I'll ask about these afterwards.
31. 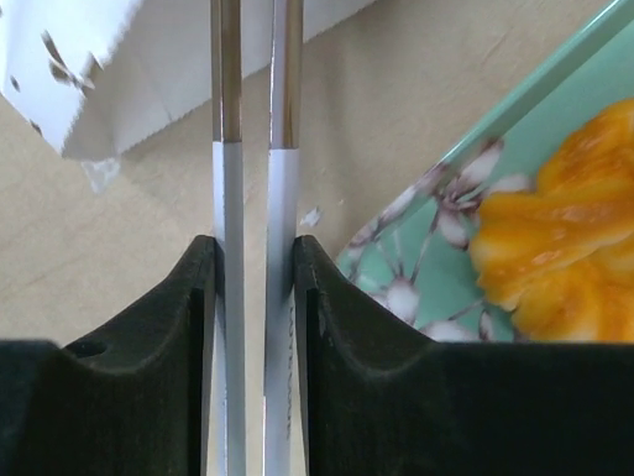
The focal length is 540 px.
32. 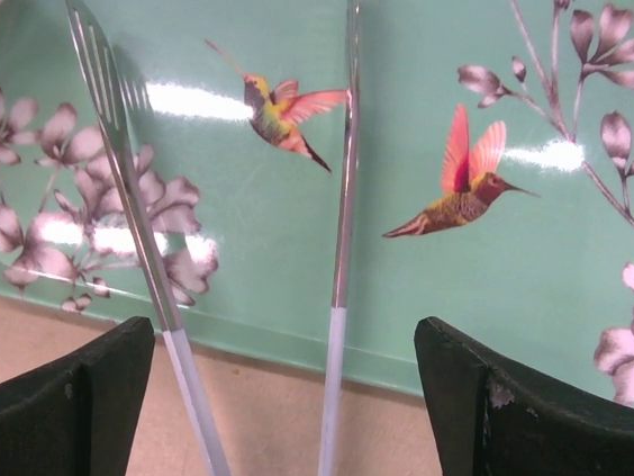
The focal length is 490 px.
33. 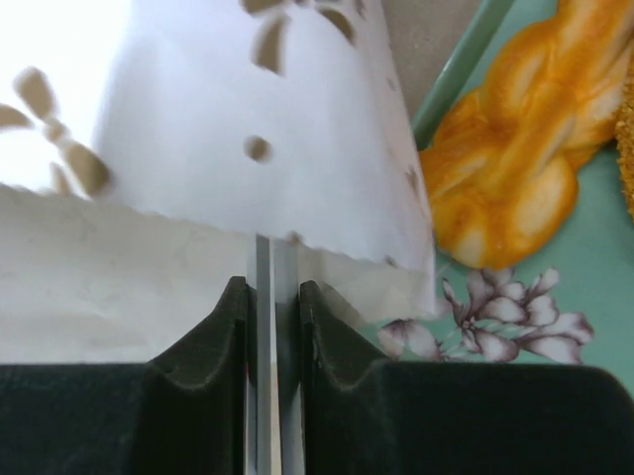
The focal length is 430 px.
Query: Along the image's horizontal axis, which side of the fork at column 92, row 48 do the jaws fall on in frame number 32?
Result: right
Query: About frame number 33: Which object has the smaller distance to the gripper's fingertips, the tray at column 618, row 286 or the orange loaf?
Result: orange loaf
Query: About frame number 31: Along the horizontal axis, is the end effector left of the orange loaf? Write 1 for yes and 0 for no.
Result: 1
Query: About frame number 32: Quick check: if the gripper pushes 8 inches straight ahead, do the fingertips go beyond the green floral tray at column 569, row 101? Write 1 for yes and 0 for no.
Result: 1
